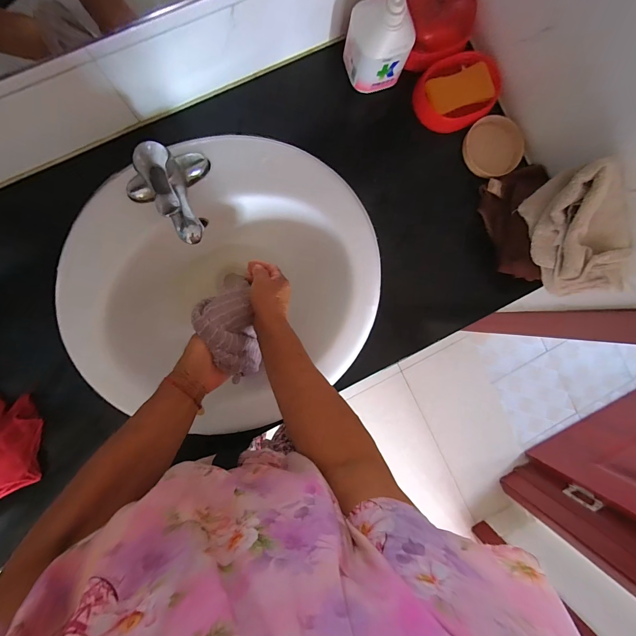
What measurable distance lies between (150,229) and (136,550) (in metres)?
0.424

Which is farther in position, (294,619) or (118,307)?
(118,307)

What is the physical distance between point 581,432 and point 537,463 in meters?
0.207

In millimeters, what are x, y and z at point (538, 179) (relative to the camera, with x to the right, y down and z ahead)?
(340, -213, 500)

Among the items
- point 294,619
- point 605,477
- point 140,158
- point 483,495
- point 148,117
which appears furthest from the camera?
point 483,495

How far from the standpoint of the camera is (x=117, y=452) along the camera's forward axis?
0.348 meters

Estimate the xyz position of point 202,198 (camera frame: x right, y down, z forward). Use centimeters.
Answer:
(-18.4, -19.0, 51.2)

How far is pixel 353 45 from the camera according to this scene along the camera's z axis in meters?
0.471

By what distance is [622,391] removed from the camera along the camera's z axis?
1.514 m

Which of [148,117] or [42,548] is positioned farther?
[148,117]

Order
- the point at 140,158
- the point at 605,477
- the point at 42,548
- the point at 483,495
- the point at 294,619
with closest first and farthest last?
1. the point at 294,619
2. the point at 42,548
3. the point at 140,158
4. the point at 605,477
5. the point at 483,495

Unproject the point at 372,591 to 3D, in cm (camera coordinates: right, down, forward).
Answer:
(3.5, 17.4, 20.5)

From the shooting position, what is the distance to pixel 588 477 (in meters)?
1.154

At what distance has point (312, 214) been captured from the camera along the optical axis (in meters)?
0.529

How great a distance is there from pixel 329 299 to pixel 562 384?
1453 mm

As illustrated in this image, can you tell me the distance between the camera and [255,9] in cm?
41.9

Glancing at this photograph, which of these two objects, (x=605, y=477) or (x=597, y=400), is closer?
(x=605, y=477)

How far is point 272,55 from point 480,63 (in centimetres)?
33.2

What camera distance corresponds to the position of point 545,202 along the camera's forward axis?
0.467m

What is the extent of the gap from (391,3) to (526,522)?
5.489ft

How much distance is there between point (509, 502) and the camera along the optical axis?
4.415 feet

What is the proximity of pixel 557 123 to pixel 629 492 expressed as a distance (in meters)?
1.175

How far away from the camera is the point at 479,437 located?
1422 millimetres
